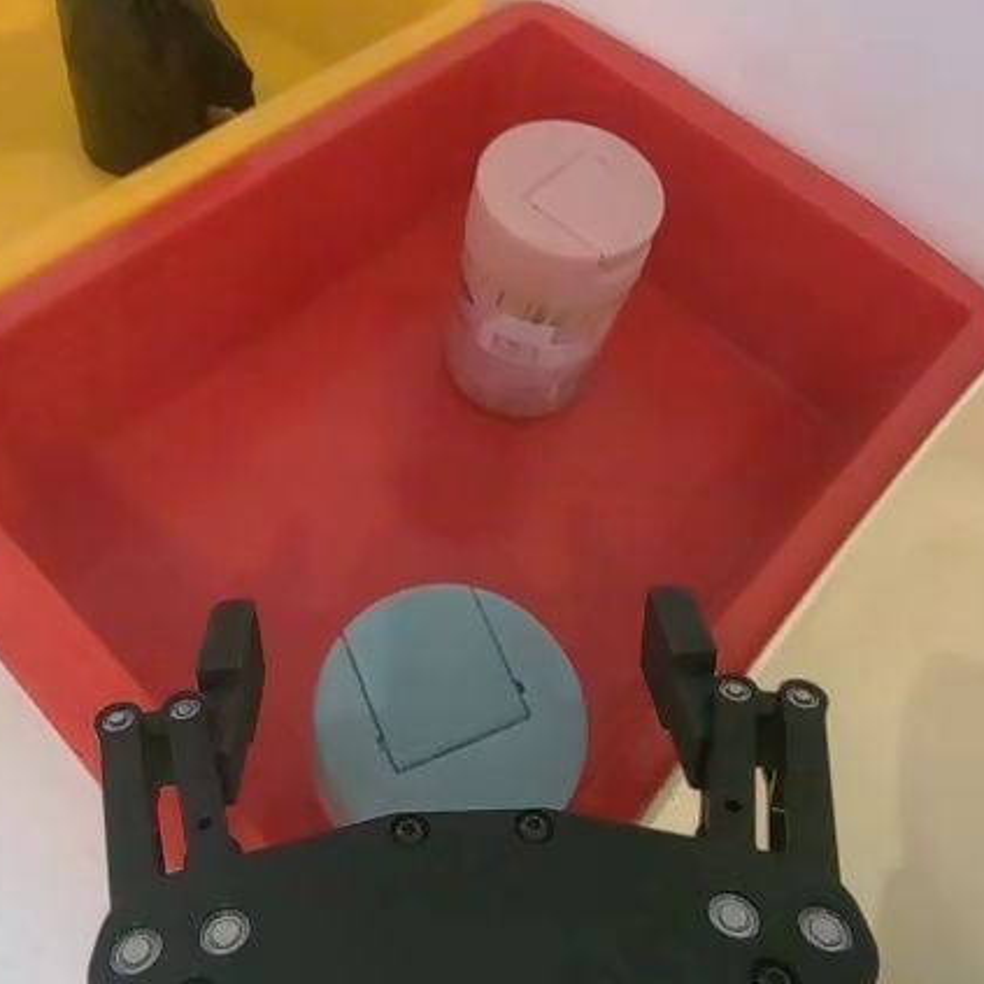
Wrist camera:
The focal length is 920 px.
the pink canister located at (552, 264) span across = 45 millimetres.
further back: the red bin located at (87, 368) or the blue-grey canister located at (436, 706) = The red bin.
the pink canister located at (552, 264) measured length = 87 millimetres.
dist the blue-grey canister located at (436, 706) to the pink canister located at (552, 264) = 114 millimetres.
